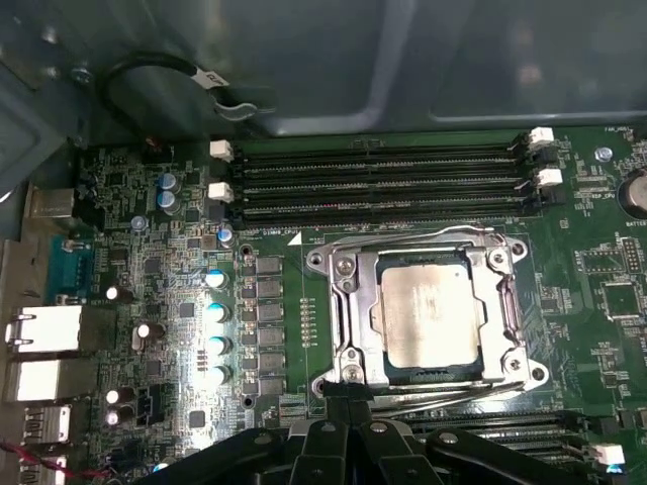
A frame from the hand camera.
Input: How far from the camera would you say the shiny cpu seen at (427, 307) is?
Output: 174 mm.
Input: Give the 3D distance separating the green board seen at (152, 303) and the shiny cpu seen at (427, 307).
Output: 123 mm.
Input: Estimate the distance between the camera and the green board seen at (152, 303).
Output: 181 mm.
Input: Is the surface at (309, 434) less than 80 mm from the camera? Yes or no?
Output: No.
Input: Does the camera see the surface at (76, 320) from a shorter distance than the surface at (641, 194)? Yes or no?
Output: Yes.
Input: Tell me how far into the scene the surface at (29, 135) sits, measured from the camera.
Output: 133 mm.
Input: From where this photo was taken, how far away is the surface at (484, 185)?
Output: 192 mm.
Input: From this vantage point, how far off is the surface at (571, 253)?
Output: 189 mm.
